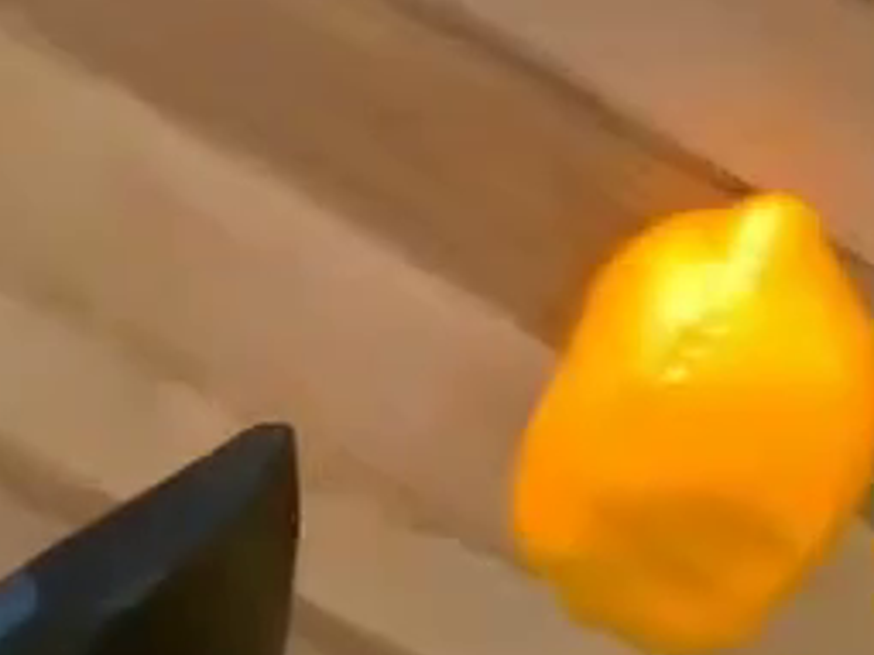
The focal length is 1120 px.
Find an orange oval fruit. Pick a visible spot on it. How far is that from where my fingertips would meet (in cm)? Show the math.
Where the fingertips would meet: pixel (615, 471), depth ≈ 10.9 cm
Orange oval fruit: pixel (711, 416), depth ≈ 14.7 cm
Forward = object depth - fingertip depth = 14.7 - 10.9 = 3.8 cm
Right of the fingertips ≈ 1.6 cm
Down from the fingertips ≈ -0.1 cm
Straight-line distance = √(forward² + right² + down²) = √(3.8² + 1.6² + (-0.1)²) = 4.1 cm
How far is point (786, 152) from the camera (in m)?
0.17
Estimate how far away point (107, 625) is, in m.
0.07
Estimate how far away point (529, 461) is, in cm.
16.8
